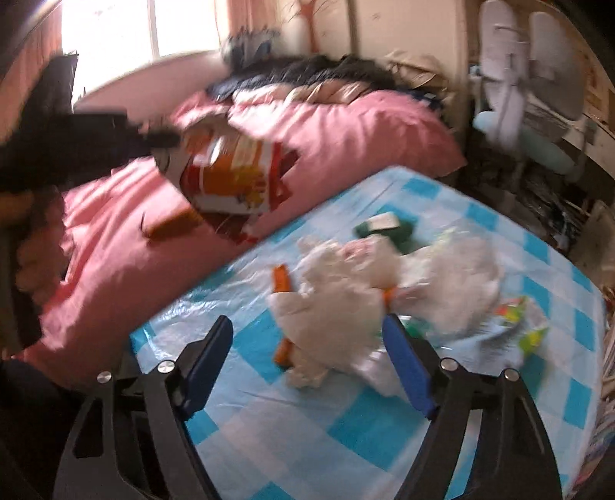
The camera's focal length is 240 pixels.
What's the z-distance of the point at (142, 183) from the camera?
roughly 12.4 inches
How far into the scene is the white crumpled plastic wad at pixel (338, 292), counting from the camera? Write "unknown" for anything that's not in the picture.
roughly 6.6 inches
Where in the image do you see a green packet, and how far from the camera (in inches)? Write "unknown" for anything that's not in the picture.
(384, 227), 9.9 inches
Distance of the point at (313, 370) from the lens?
roughly 6.0 inches
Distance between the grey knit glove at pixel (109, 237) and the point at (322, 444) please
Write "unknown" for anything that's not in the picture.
unknown
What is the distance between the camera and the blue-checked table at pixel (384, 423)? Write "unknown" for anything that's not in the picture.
roughly 5.3 inches
